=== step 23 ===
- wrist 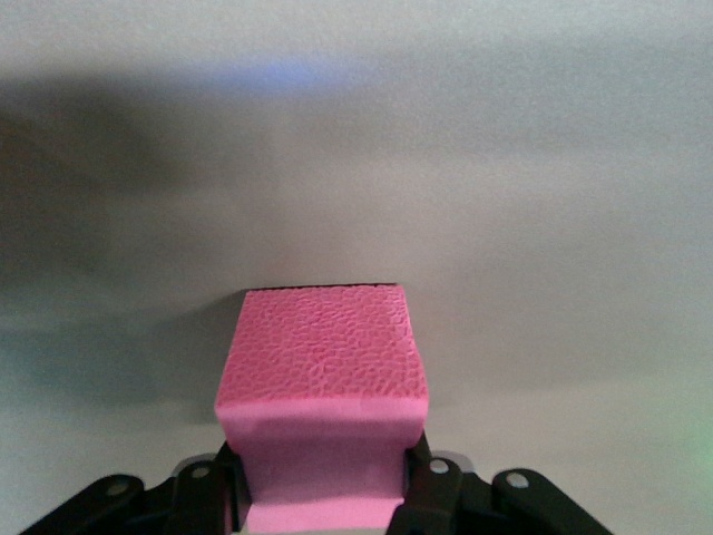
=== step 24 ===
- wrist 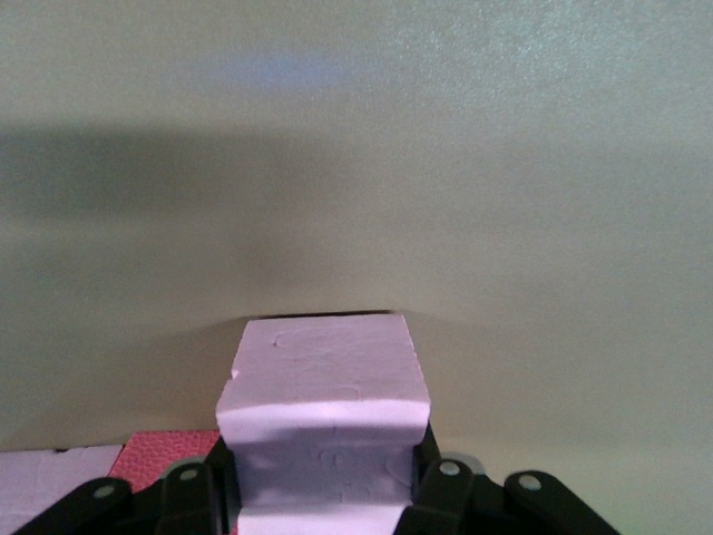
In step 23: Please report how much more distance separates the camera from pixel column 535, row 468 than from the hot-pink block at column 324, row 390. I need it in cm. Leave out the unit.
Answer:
12.2
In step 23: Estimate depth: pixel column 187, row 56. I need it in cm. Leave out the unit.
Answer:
12.7
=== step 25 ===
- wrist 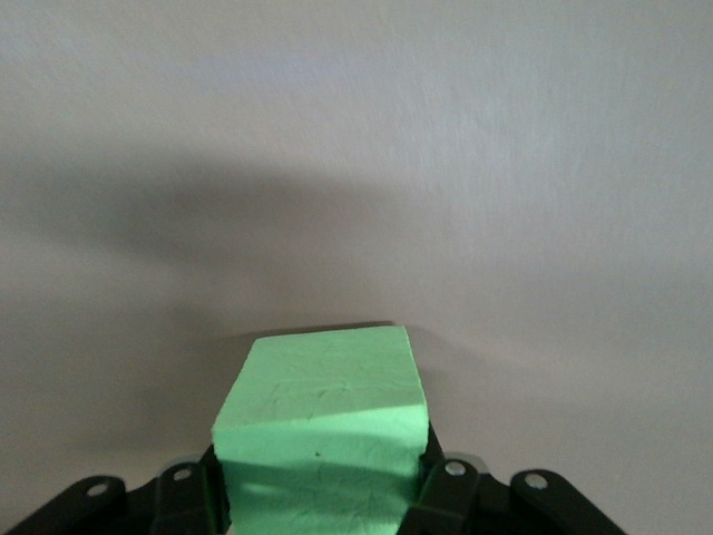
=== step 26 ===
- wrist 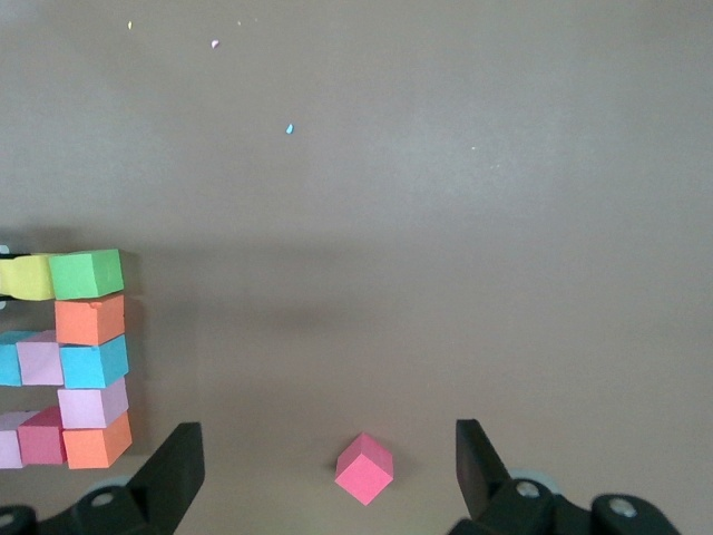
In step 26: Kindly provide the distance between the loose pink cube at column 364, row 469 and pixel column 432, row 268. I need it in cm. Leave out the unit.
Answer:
29.8
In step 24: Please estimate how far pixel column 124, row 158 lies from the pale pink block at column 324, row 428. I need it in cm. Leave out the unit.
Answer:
11.7
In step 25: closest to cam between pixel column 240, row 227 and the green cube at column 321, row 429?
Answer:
green cube at column 321, row 429
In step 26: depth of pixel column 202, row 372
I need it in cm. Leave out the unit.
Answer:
65.1
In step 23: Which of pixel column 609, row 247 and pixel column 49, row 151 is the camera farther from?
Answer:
pixel column 609, row 247
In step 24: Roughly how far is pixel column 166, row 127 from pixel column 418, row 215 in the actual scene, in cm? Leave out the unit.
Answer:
9.6
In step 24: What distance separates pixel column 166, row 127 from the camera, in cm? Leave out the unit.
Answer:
15.0
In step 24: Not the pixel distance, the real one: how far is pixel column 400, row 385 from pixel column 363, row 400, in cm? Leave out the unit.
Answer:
1.3
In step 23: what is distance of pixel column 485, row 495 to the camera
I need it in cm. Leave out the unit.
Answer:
10.9
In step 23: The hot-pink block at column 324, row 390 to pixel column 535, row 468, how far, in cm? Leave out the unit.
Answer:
17.9
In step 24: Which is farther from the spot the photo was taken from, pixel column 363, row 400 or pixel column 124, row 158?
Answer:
pixel column 124, row 158
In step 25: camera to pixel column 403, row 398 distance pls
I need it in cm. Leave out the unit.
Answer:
12.1
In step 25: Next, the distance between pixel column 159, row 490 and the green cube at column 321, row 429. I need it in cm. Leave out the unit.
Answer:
4.2
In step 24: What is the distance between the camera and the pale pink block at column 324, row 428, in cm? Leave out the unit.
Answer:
12.3
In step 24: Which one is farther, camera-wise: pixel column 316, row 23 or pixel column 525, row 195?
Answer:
pixel column 525, row 195
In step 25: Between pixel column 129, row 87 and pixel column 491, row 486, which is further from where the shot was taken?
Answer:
pixel column 129, row 87
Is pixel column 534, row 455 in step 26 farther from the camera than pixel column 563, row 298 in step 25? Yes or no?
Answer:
Yes
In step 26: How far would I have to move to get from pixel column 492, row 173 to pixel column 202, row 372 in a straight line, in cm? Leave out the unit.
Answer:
51.2
